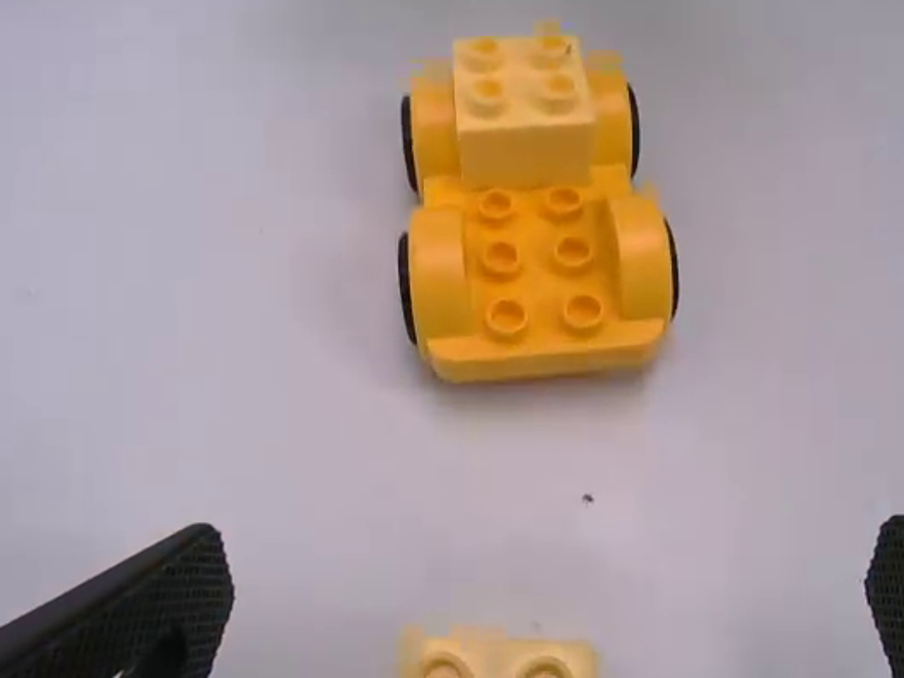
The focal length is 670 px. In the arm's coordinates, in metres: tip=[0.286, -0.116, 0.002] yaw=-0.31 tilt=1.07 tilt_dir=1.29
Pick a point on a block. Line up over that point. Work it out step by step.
Block: pixel (467, 675)
Spot straight below the gripper: (561, 616)
Gap right in the picture ~ -0.014 m
Gap up in the picture ~ -0.013 m
Picture right, in the arm's axes = (cos(yaw), sin(yaw)) = (cos(-0.31), sin(-0.31)) = (0.952, -0.305)
Picture up, in the arm's axes = (-sin(yaw), cos(yaw)) = (0.305, 0.952)
Move = gap right * picture right + gap up * picture up = -0.014 * (0.952, -0.305) + (-0.013) * (0.305, 0.952) = (-0.017, -0.008) m
Target = tip + move = (0.286, -0.116) + (-0.017, -0.008) = (0.269, -0.124) m
Length of the move = sqrt((-0.017)**2 + (-0.008)**2) = 0.019 m
Lined up before moving (within 0.02 m)? 0.019 < 0.02, so yes
